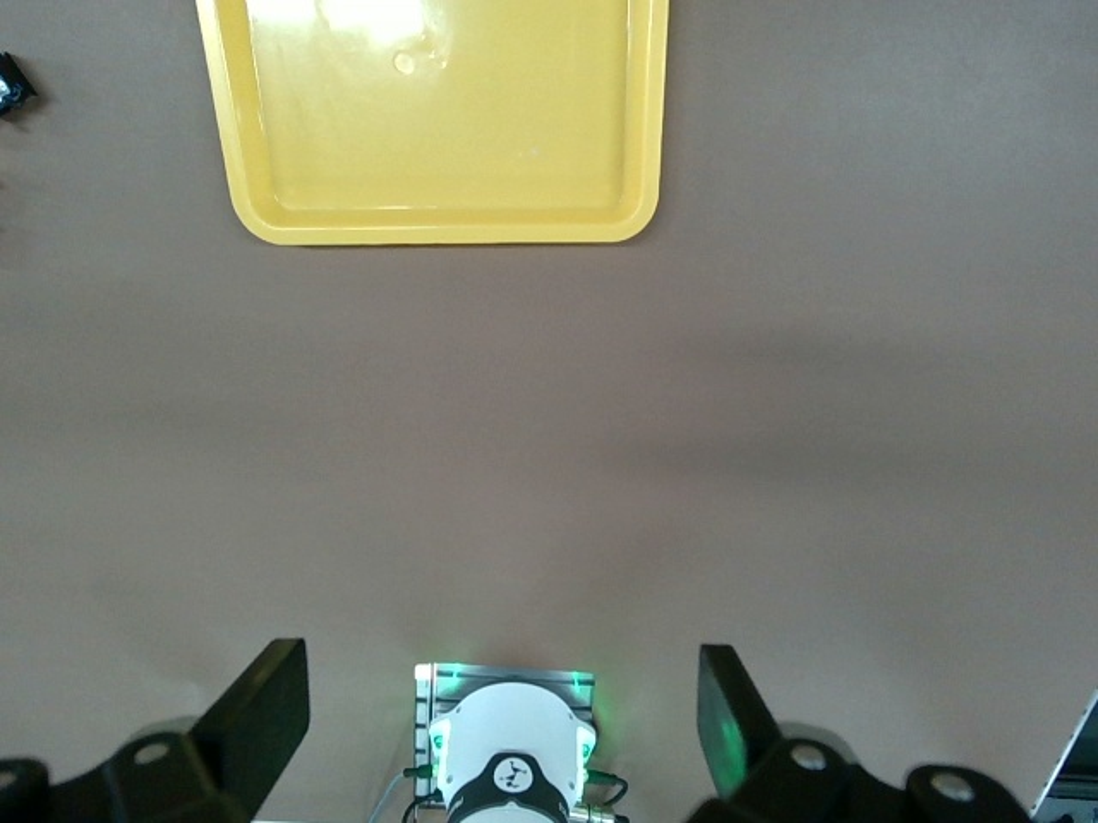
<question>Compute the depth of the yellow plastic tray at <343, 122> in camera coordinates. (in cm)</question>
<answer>52.2 cm</answer>
